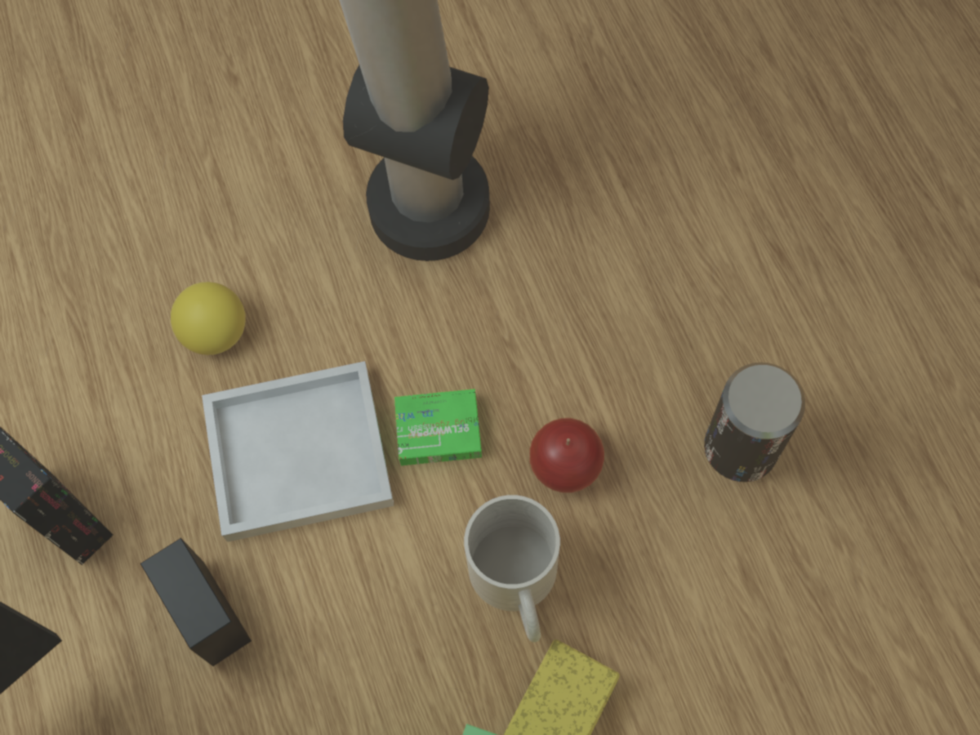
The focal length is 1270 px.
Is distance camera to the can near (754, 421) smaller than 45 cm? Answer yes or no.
No
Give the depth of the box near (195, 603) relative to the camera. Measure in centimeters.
About 100.3 cm
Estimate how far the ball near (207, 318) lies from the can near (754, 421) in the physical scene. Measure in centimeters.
About 48.0 cm
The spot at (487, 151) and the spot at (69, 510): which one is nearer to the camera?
The spot at (69, 510)
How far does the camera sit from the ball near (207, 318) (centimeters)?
About 112.1 cm
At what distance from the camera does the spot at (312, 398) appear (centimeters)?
About 115.4 cm
